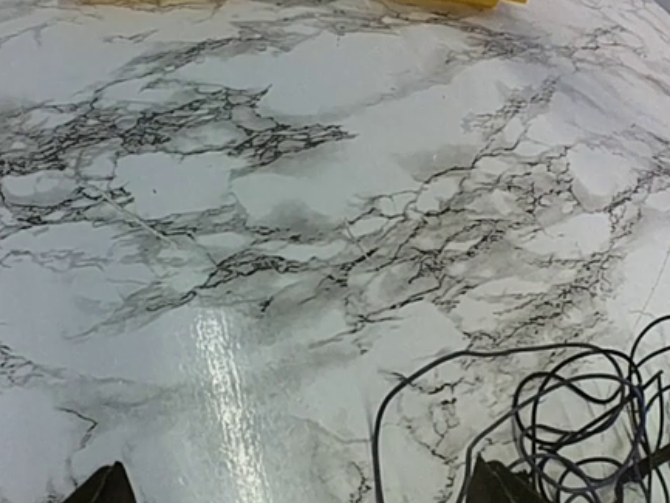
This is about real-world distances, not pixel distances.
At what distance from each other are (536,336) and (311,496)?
0.412 ft

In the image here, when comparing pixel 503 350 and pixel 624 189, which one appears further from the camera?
pixel 624 189

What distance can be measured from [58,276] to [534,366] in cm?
21.1

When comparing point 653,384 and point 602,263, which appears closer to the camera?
point 653,384

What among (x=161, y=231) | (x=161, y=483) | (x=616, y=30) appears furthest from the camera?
(x=616, y=30)

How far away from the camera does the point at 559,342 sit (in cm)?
23.2

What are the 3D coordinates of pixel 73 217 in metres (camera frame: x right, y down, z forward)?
(-0.117, -0.014, 0.214)

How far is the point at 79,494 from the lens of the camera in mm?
77

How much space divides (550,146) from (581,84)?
104mm

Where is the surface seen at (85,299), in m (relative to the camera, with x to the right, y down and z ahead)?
(-0.101, 0.020, 0.195)

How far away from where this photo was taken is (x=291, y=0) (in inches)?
13.70

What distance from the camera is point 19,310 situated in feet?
0.606

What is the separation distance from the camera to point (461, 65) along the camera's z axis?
343mm

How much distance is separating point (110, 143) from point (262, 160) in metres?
0.078

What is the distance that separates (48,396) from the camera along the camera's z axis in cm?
17.0

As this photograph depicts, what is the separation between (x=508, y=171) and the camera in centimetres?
29.1

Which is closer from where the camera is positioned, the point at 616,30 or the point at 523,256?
the point at 523,256

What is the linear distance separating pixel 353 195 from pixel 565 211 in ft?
0.420

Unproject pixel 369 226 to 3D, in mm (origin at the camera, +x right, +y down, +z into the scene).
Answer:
(16, -12, 246)

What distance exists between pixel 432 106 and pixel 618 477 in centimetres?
22.9

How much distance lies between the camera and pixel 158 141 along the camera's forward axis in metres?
0.249

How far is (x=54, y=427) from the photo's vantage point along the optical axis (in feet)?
0.540

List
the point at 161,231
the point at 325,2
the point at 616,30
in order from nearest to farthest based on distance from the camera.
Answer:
the point at 161,231
the point at 325,2
the point at 616,30
